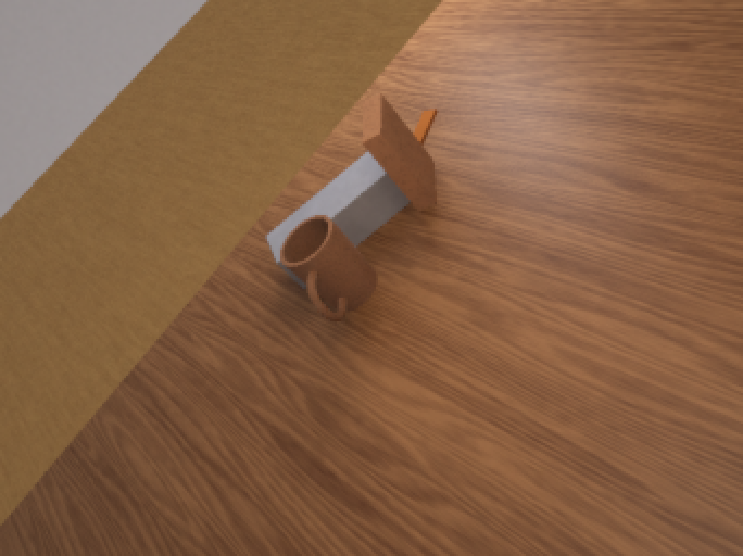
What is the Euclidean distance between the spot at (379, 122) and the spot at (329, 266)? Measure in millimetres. 171
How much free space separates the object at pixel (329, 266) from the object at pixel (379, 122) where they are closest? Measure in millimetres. 85
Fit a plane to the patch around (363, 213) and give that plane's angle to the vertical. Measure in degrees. 0
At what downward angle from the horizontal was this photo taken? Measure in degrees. 37
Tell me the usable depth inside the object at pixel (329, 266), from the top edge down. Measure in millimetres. 92
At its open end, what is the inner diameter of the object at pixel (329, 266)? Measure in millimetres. 62
